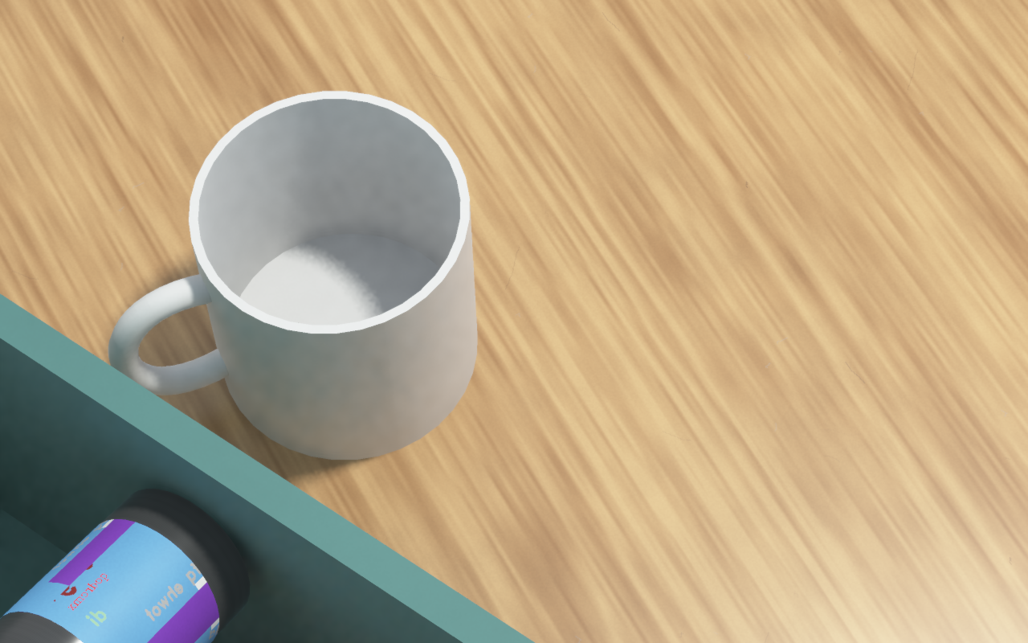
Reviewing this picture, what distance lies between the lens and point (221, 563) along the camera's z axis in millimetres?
783

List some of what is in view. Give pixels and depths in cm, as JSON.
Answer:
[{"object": "mug", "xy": [325, 254], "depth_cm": 98.5}]

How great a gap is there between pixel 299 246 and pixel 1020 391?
10.23 inches

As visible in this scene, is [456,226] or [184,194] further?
[184,194]

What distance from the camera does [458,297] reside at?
2.963 ft

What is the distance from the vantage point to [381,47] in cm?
103.1

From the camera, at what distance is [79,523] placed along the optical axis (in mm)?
891

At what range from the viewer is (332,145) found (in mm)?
936

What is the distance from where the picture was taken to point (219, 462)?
2.504ft

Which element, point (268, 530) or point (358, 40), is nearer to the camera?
point (268, 530)

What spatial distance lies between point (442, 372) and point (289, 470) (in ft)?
0.219

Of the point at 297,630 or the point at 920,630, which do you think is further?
the point at 920,630

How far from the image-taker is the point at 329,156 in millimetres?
942

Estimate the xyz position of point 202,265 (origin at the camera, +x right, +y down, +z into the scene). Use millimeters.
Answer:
(-100, -18, 881)

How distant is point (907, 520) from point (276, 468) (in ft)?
0.711

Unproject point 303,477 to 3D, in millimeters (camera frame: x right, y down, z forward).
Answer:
(-73, 54, 948)

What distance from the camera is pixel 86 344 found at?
97.4 cm

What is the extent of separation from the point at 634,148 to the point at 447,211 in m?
0.104
